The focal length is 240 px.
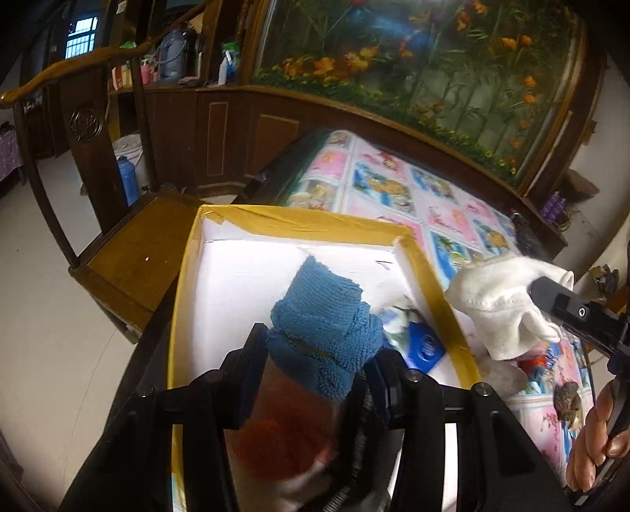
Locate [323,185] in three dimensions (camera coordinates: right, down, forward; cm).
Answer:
(1.3, -12.2, 35.7)

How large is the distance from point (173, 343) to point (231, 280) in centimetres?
9.3

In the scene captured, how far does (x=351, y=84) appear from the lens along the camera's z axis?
101.5 centimetres

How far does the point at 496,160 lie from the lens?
108.5 cm

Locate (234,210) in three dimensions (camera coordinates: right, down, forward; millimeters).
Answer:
(-73, -49, 209)

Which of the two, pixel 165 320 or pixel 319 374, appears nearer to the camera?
pixel 319 374

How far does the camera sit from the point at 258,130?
1208 mm

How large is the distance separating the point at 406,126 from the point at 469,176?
18.57 inches

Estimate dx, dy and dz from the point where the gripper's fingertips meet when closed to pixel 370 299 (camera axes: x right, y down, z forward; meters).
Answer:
(0.057, 0.000, 0.109)

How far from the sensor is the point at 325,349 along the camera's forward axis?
0.092m

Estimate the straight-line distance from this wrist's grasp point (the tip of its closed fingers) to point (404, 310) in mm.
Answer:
113

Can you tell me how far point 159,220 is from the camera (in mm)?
603

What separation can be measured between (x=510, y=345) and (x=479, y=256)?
338 mm

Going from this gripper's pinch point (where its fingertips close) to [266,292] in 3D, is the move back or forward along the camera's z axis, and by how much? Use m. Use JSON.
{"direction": "forward", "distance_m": 0.079}

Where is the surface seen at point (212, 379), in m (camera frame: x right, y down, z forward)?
(-0.036, 0.041, 0.074)

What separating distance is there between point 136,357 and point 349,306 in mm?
186

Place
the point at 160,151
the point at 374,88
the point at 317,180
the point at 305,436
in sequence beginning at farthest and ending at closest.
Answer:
the point at 160,151 → the point at 374,88 → the point at 317,180 → the point at 305,436

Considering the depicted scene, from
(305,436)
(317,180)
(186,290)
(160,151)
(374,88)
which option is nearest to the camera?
(305,436)

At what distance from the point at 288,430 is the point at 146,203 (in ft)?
2.594

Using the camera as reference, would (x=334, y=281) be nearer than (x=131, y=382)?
Yes

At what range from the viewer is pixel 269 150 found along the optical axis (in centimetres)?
129.2

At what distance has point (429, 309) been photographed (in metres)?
0.234

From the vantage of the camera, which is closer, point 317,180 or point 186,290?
point 186,290

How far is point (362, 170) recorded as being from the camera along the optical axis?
17.55 inches

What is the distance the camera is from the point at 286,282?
0.222 meters

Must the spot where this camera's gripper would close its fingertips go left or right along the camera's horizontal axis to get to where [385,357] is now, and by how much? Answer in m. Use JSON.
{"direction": "right", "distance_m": 0.029}

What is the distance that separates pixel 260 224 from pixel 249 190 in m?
0.140
